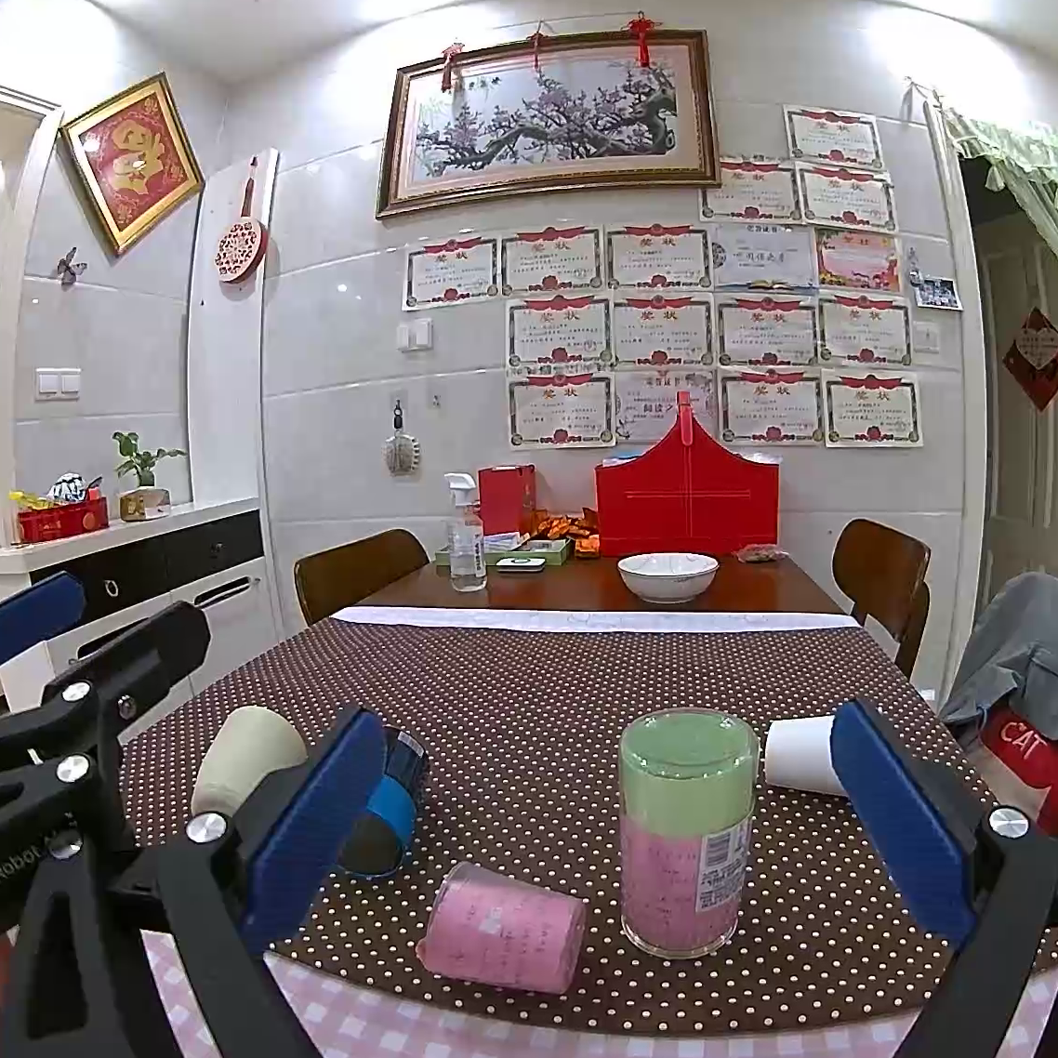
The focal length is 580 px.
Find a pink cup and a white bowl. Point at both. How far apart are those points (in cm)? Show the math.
Pink cup: pixel (498, 931), depth ≈ 22.4 cm
White bowl: pixel (668, 578), depth ≈ 90.0 cm
Gap in the image plane ≈ 19.9 cm
Depth gap = 90.0 − 22.4 = 67.6 cm
Total distance = √(gap in the image plane² + depth gap²) = √(19.9² + 67.6²) = 70.5 cm
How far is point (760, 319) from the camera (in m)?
1.359
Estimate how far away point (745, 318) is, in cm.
136.2
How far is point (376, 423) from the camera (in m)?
1.515
